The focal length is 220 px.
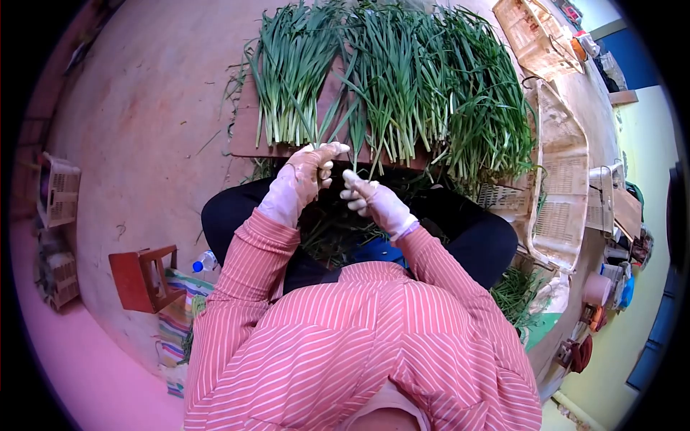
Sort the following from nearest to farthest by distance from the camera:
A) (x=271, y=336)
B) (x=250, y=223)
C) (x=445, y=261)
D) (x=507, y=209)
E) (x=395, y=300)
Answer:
1. (x=271, y=336)
2. (x=395, y=300)
3. (x=250, y=223)
4. (x=445, y=261)
5. (x=507, y=209)

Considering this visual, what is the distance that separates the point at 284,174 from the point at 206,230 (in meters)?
0.176

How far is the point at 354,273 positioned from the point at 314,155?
0.212 m

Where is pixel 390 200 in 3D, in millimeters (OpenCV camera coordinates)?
(74, -31, 383)

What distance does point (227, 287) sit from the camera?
0.888 ft

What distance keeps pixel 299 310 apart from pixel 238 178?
0.722 m

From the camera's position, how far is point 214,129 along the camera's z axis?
72.7 centimetres

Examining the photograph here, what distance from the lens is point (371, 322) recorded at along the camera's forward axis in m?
0.198

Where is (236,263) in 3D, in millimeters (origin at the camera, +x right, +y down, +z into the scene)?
(-161, 64, 283)

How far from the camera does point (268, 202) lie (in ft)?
0.974

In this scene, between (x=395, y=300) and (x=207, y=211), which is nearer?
(x=395, y=300)

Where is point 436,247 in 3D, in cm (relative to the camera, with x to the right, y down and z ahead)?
(14.8, 4.9, 34.6)

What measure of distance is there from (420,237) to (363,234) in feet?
1.038

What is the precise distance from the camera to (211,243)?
0.329m

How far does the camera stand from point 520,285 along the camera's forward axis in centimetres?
86.9

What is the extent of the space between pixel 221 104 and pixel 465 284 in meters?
1.020

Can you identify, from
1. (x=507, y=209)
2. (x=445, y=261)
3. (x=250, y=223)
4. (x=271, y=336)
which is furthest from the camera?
(x=507, y=209)

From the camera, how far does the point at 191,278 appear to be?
2.587 ft

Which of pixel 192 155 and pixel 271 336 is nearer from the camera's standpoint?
pixel 271 336

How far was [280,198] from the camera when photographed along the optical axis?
0.295 metres

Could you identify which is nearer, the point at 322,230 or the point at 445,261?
the point at 445,261

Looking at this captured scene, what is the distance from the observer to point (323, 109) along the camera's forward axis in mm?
416

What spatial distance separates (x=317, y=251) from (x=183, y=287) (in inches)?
26.41
